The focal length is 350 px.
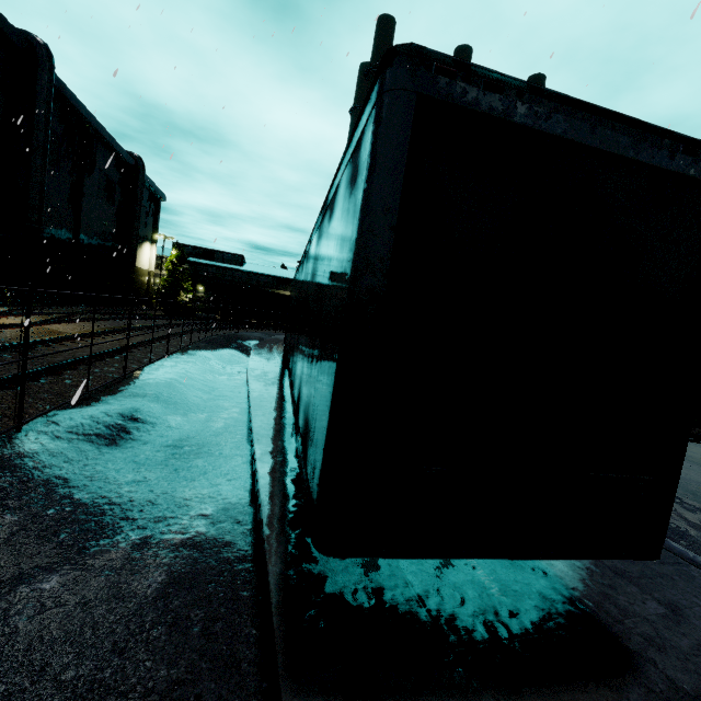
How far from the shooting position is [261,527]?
383cm

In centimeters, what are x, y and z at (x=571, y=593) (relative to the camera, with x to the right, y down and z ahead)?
(214, 236, 340)

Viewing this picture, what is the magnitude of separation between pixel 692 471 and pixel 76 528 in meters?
13.3

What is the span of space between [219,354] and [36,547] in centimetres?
1320

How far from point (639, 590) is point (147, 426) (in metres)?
7.78

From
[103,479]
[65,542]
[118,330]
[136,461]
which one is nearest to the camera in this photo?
[65,542]

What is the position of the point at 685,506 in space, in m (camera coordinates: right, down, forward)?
(6.44, 3.01, 6.75)

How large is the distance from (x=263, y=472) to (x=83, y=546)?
2030mm

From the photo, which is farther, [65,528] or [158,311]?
[158,311]

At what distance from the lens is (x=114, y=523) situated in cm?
410

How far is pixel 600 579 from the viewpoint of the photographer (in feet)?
12.1

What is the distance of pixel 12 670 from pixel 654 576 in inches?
232

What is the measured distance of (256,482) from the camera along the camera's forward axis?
478 centimetres

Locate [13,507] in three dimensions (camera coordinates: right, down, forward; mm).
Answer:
(-3851, 1797, 4008)

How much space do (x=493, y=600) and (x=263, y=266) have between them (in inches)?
2638

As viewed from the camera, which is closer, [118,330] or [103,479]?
[103,479]

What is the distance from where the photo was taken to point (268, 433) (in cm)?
649

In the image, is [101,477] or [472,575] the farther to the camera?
[101,477]

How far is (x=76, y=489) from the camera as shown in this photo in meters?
4.64

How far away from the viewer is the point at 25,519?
3.93 metres

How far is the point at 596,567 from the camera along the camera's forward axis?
388 centimetres

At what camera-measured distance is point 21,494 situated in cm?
423

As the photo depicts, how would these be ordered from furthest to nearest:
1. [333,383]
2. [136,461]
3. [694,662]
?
[136,461], [694,662], [333,383]
